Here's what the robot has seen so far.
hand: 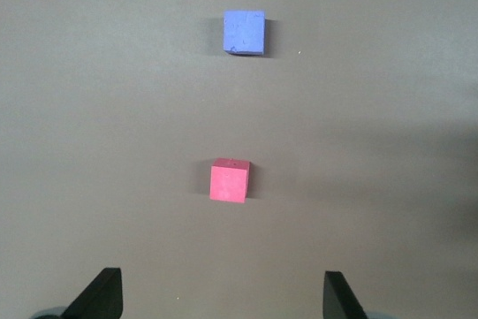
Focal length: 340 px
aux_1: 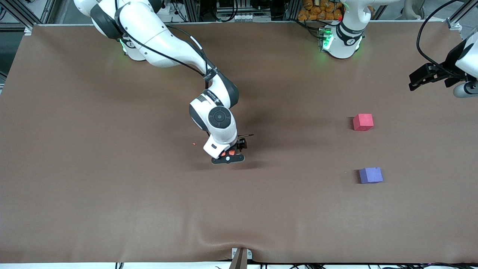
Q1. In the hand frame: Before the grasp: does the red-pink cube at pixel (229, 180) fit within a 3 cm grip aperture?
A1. no

